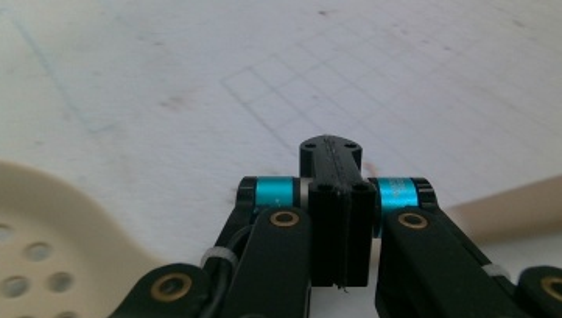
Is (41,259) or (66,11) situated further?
(66,11)

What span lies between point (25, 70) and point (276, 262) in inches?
8.19

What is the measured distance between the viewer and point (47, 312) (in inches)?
4.71

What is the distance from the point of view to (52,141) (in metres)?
0.164

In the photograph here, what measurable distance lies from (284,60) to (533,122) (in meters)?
0.145

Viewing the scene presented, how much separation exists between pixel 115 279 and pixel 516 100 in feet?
0.714

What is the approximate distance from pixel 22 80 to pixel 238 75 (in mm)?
118

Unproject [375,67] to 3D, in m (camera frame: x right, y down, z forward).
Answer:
(0.058, -0.056, 0.203)

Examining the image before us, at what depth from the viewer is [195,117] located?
0.573 feet

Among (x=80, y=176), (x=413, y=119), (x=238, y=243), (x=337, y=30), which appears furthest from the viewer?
(x=337, y=30)

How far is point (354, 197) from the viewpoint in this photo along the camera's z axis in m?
0.074

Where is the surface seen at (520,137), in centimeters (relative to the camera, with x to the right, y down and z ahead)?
(12.6, -1.1, 17.2)

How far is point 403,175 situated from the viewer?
15.6 centimetres

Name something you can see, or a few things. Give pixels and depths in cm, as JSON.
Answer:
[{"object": "handle", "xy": [539, 200], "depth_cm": 13.5}]

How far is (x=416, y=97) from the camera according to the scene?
0.618ft

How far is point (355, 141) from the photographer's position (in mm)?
168

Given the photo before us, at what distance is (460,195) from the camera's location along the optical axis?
0.494 feet

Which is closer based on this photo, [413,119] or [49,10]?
[413,119]
